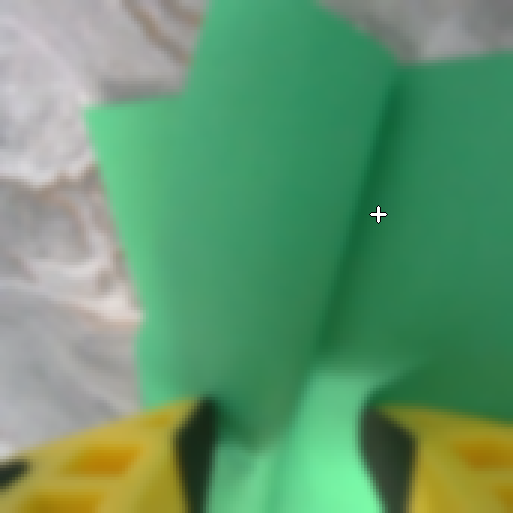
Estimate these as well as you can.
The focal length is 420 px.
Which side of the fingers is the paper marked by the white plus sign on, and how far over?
Maybe 0.5 in right.
